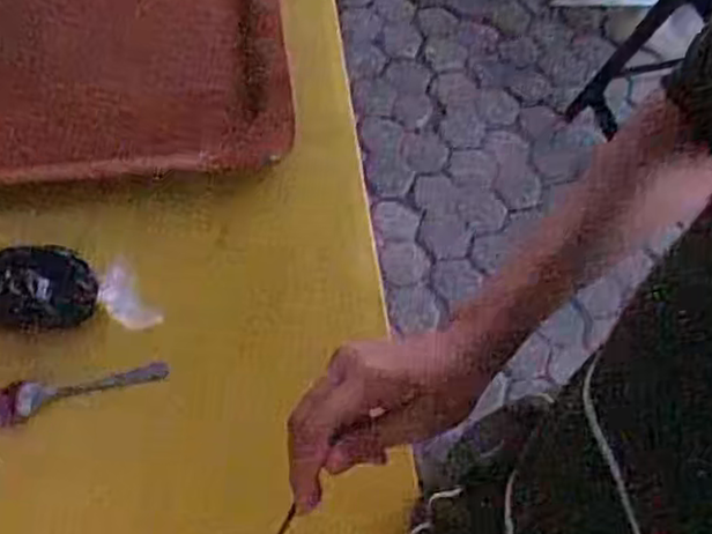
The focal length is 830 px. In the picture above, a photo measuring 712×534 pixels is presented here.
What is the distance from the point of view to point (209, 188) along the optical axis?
2.282ft

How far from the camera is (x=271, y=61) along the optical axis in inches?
27.31

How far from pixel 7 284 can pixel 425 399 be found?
37.7 cm

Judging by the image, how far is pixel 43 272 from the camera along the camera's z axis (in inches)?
25.21

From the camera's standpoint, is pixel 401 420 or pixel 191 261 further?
pixel 191 261

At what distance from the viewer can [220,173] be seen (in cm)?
69.6

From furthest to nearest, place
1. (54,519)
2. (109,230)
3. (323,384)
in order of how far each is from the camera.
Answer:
(109,230) → (54,519) → (323,384)

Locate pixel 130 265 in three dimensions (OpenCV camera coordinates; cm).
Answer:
(-18.6, -0.1, 67.6)

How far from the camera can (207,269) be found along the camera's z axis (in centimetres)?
70.5

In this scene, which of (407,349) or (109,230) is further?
(109,230)

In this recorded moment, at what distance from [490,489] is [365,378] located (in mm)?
189

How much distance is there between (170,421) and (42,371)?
10.5 cm

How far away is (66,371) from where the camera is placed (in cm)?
63.0

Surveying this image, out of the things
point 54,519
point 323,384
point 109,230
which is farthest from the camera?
point 109,230

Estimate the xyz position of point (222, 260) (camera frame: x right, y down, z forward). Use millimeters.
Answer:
(-115, -6, 710)

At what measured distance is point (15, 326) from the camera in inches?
24.77

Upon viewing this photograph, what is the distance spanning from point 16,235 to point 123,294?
0.365 ft

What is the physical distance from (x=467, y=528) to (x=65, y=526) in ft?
0.939

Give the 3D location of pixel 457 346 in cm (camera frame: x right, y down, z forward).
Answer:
(5.2, 4.1, 43.4)

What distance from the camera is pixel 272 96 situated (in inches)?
27.40

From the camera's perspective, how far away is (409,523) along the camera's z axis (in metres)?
0.561

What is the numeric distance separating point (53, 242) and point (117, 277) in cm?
7.3

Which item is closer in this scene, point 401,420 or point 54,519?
point 401,420
